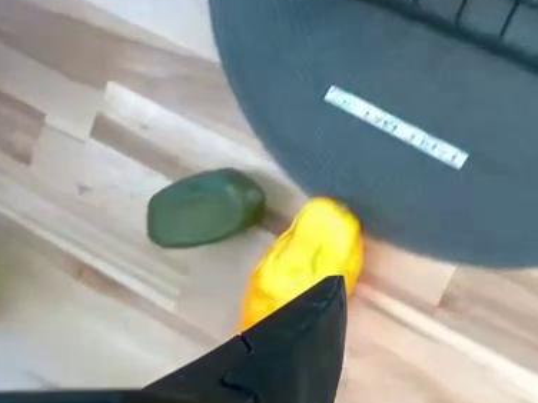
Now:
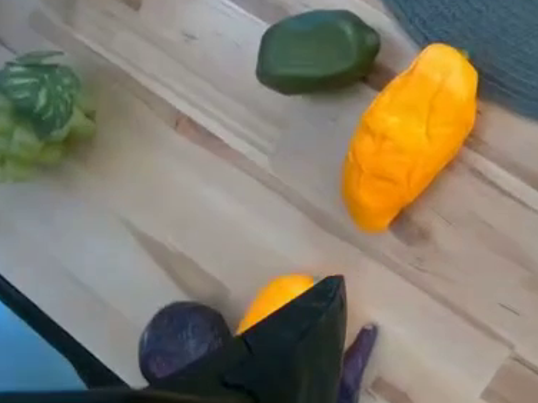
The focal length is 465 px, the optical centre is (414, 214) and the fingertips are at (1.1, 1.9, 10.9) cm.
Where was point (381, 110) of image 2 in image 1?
[269, 269]
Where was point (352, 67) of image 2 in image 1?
[239, 224]
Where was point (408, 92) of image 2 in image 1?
[291, 251]
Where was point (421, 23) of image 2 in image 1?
[304, 169]
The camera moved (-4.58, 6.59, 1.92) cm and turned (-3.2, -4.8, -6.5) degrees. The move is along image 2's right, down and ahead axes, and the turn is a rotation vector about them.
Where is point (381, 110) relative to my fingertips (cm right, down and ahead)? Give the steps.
Same point in image 1: (269, 269)
Lens distortion: small
Corrected for the turn = (269, 269) rotated by (3.2, 4.8, 6.5) degrees = (308, 228)
Parallax in y = 228 - 110 = 118 px
Pixels from centre = 228 - 214 = 14 px
Depth = (focal length * move down - pixels from centre * move ahead) / parallax = (465 * 6.59 - 14 * 1.92) / 118 = (3064.35 - 26.88) / 118 = 3037.47 / 118 = 25.7 cm
Right of the camera = (x - centre x) * depth / focal length = (381 - 414) * 25.7 / 465 = -1.8 cm
Down from the camera = (y - centre y) * depth / focal length = (110 - 214) * 25.7 / 465 = -5.7 cm
Offset = (right, down, depth) - fingertips = (-1.8, -5.7, 25.7) - (1.1, 1.9, 10.9) = (-2.9, -7.6, 14.8) cm
Between the fingers? no
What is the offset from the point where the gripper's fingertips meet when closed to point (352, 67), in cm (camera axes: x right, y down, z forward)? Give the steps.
Same point in image 1: (239, 224)
Lens distortion: small
Corrected for the turn = (239, 224) rotated by (3.2, 4.8, 6.5) degrees = (283, 181)
Parallax in y = 181 - 67 = 114 px
Pixels from centre = 181 - 214 = -33 px
Depth = (focal length * move down - pixels from centre * move ahead) / parallax = (465 * 6.59 - (-33) * 1.92) / 114 = (3064.35 - (-63.36)) / 114 = 3127.71 / 114 = 27.4 cm
Right of the camera = (x - centre x) * depth / focal length = (352 - 414) * 27.4 / 465 = -3.7 cm
Down from the camera = (y - centre y) * depth / focal length = (67 - 214) * 27.4 / 465 = -8.7 cm
Offset = (right, down, depth) - fingertips = (-3.7, -8.7, 27.4) - (1.1, 1.9, 10.9) = (-4.8, -10.6, 16.5) cm
Between the fingers? no
